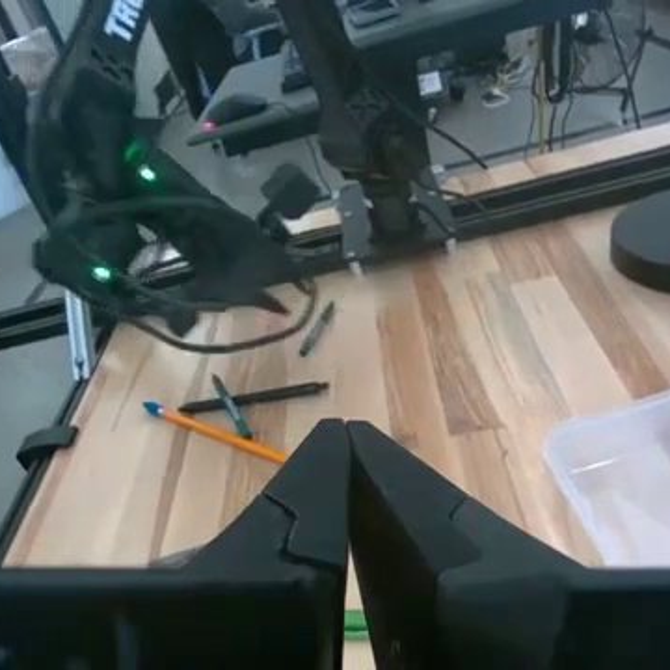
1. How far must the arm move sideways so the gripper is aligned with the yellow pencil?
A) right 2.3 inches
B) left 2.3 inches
B
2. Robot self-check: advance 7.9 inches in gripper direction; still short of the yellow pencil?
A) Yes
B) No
A
